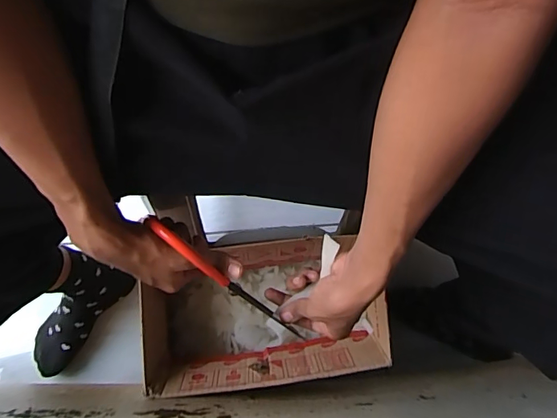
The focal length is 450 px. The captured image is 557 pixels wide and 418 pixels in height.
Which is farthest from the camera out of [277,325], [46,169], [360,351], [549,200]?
[360,351]

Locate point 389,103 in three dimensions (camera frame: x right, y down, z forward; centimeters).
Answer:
(7.3, -6.9, 29.4)

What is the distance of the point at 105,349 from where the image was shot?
0.791 metres

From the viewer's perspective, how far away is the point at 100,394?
0.572 metres

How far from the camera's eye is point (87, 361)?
30.74 inches

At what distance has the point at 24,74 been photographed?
0.906 ft

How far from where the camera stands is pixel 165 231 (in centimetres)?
39.6

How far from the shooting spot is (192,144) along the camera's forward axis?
0.348 m

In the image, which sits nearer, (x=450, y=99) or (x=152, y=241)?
(x=450, y=99)

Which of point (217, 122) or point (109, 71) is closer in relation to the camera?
point (109, 71)

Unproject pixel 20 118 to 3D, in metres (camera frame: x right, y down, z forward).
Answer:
(-0.164, -0.058, 0.285)

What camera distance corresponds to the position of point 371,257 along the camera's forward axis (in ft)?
1.191

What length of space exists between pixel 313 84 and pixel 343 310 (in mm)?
201

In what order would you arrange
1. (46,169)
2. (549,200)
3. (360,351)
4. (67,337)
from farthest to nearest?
(67,337), (360,351), (549,200), (46,169)

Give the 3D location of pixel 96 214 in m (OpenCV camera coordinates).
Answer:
(-0.141, 0.004, 0.349)

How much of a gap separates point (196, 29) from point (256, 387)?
42.7 cm

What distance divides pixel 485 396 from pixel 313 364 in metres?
0.199

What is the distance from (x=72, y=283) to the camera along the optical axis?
66.0cm

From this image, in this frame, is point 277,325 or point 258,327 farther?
point 258,327

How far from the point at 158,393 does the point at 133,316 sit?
0.302 m

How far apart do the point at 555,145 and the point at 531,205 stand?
0.168ft

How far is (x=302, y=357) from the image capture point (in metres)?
0.584

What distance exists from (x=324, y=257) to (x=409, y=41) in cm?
21.7
